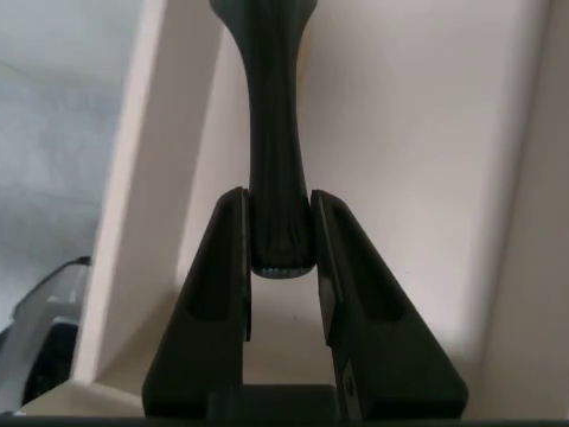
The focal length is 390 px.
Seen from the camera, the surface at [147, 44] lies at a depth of 0.299 metres.
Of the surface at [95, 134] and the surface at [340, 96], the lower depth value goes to the surface at [340, 96].
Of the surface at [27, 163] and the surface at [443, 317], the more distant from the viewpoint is the surface at [27, 163].
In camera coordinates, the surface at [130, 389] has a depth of 0.306 metres.
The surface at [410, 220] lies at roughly 0.425 metres from the camera.
